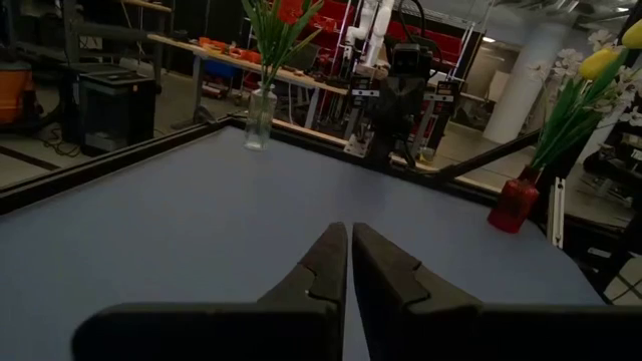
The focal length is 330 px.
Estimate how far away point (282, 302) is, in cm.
5.7
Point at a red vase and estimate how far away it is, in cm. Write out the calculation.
Position in the image: (514, 204)
Edge pixels: (500, 230), (527, 178)
Size in the image = sqrt((527 - 500)^2 + (230 - 178)^2) = 59 px
Physical size ≈ 10.7 cm
Distance = focal length * physical size / size in the image = 330 * 10.7 / 59 = 59.8 cm
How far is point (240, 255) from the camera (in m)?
0.356
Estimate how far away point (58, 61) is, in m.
2.887
